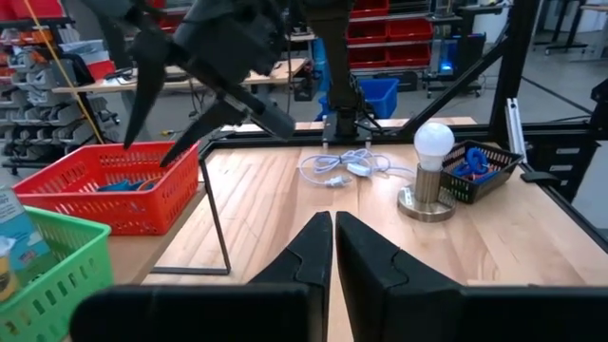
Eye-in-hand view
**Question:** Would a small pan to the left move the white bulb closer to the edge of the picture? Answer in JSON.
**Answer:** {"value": "yes"}

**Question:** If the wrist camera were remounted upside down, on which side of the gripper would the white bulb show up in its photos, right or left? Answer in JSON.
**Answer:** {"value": "left"}

